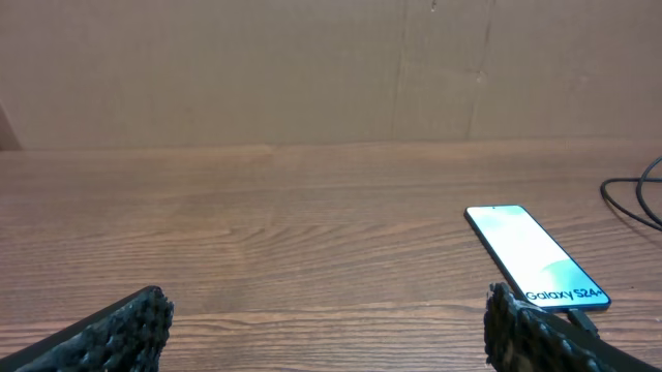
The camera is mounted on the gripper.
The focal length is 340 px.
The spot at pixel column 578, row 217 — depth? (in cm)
42.0

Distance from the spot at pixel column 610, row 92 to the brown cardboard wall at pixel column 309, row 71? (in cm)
55.7

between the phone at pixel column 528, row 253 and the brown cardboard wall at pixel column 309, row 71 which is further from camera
brown cardboard wall

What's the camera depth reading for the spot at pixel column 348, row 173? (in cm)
52.2

